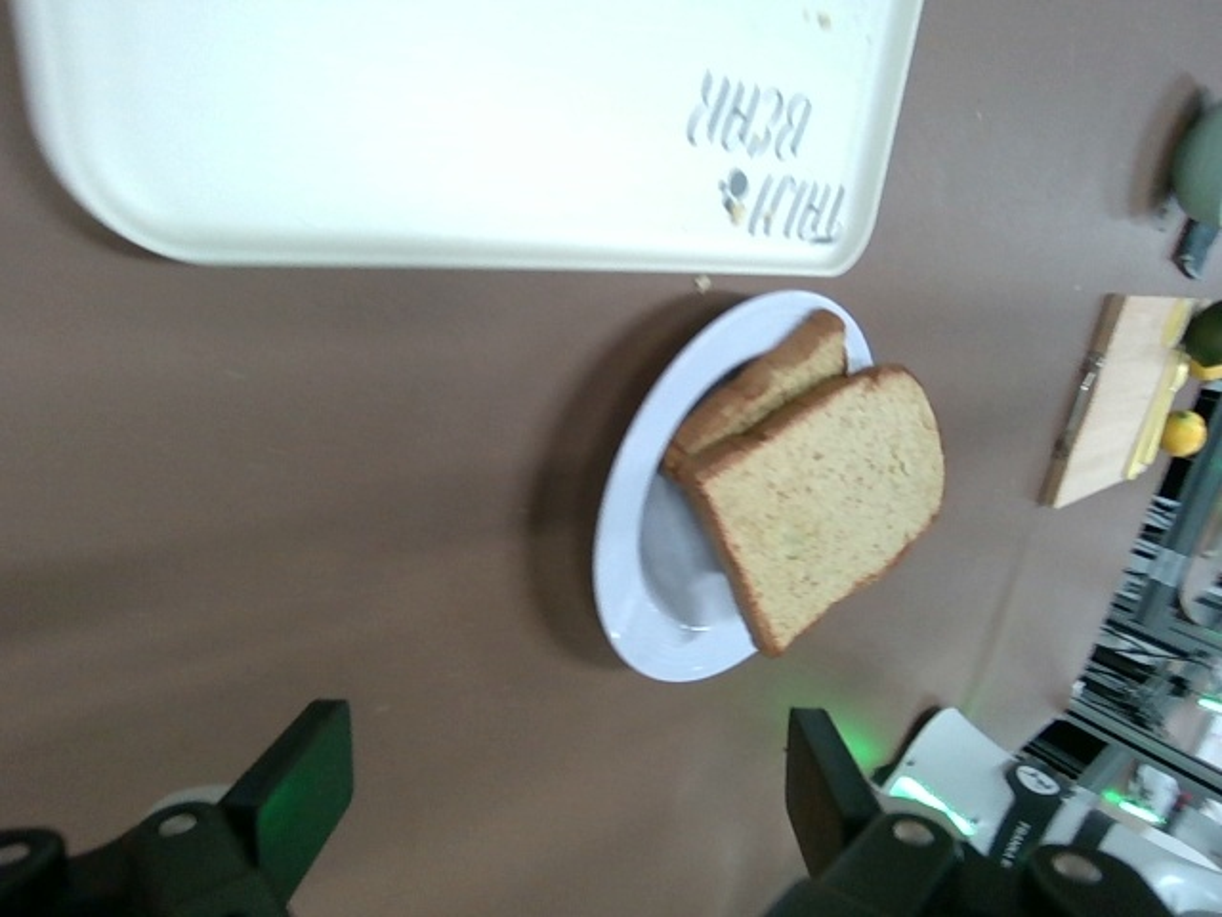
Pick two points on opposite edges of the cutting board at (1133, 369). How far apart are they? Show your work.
Real size: about 23.6 cm
Opposite edges: (1094, 491), (1157, 297)
Size in the image = sqrt((1157 - 1094)^2 + (491 - 297)^2) = 204 px
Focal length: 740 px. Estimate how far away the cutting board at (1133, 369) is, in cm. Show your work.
Distance from the camera = focal length * real size / size in the image = 740 * 23.6 / 204 = 85.6 cm
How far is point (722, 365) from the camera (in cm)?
35.0
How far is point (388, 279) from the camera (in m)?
0.262
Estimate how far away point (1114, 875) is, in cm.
9.3
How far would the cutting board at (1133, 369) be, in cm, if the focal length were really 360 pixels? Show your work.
Distance from the camera = focal length * real size / size in the image = 360 * 23.6 / 204 = 41.6 cm
